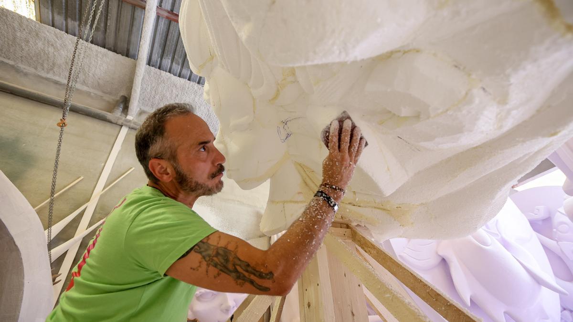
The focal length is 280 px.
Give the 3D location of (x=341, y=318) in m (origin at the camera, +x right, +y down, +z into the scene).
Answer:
(0.19, 0.55, 0.97)

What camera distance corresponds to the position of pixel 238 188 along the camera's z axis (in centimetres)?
315

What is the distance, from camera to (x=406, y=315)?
0.71 m

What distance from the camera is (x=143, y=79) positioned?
3258 millimetres

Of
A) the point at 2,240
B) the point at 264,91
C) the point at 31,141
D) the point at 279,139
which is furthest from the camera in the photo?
the point at 31,141

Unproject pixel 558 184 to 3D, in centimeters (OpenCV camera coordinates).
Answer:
(234, 20, 239)

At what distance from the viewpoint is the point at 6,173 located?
93.3 inches

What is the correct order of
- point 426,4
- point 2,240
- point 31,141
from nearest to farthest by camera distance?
point 426,4
point 2,240
point 31,141

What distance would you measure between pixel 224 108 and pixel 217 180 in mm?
309

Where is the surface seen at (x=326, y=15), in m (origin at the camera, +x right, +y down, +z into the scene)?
(0.08, -0.27, 0.52)

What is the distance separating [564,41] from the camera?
0.46m

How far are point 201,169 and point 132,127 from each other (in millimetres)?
2807

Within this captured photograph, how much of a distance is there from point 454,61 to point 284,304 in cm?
184

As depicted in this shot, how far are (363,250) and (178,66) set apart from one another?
2.99 meters

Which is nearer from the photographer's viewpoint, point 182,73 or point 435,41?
point 435,41

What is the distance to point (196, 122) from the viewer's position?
1.00 meters

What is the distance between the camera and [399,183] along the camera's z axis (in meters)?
0.92

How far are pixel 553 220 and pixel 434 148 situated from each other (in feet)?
6.91

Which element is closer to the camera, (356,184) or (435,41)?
(435,41)

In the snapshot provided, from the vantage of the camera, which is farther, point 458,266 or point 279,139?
point 458,266

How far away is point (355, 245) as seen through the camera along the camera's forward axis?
3.93 ft

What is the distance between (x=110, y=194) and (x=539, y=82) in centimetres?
315

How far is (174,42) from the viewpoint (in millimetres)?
3027
